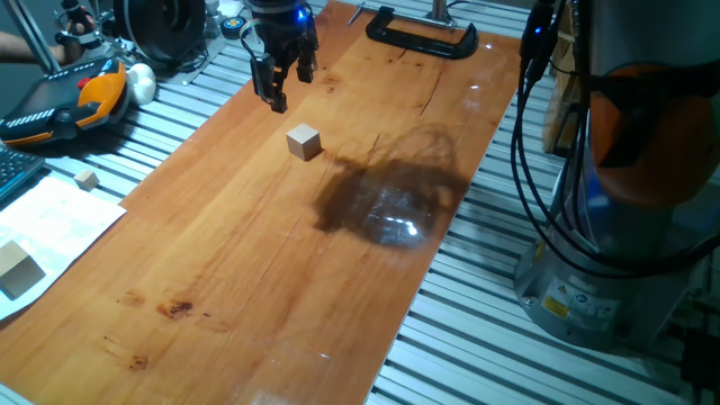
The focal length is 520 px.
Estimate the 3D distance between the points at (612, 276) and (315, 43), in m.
0.56
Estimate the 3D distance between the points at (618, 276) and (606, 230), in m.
0.06
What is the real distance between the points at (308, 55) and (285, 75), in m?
0.07
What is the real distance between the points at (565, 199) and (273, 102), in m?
0.45
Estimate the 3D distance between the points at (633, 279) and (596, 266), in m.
0.05
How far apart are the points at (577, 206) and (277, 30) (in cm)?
47.3
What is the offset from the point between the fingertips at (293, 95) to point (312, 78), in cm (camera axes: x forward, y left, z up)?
1.6, -3.0, 3.1
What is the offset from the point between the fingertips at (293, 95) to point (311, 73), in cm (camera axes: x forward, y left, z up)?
0.8, -2.9, 3.7
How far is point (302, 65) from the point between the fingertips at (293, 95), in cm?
5.2
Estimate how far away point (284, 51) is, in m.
0.77
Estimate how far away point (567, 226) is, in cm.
68.8
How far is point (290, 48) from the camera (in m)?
0.78
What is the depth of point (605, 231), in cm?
65.9
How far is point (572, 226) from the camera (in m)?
0.68
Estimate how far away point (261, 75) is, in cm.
75.1
